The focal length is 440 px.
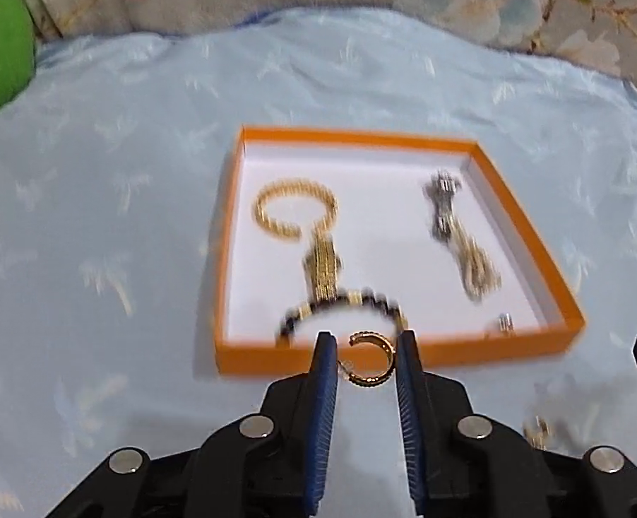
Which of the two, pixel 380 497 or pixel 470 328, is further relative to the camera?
pixel 470 328

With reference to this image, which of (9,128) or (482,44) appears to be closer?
(9,128)

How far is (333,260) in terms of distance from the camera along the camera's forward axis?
0.273 m

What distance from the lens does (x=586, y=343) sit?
0.815 ft

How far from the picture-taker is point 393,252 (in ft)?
0.972

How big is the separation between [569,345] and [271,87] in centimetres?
37.3

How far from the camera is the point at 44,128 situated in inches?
14.14

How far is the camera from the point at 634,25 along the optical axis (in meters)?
0.443

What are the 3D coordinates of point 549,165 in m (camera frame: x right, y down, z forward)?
(0.240, -0.096, 0.402)

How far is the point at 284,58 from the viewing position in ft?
1.505

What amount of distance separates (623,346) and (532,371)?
0.087 m

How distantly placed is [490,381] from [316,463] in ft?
0.593

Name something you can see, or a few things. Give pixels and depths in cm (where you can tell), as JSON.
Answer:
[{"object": "gold hoop earring", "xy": [366, 359]}, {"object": "bed sheet", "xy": [12, 338], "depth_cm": 21.1}]

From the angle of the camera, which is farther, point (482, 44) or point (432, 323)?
point (482, 44)

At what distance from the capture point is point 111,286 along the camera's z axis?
0.250m

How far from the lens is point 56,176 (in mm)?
318

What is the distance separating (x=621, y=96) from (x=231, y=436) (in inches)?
28.45

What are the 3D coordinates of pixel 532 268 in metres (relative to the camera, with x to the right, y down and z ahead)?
(0.148, 0.008, 0.277)
